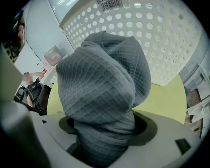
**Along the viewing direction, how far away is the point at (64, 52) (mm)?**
623 mm

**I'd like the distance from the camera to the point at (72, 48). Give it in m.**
0.546 m

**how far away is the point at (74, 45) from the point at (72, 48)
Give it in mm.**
65 mm

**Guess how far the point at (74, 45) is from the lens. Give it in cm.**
52.2 cm

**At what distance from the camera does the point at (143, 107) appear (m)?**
0.341 m

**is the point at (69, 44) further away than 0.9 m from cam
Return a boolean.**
False

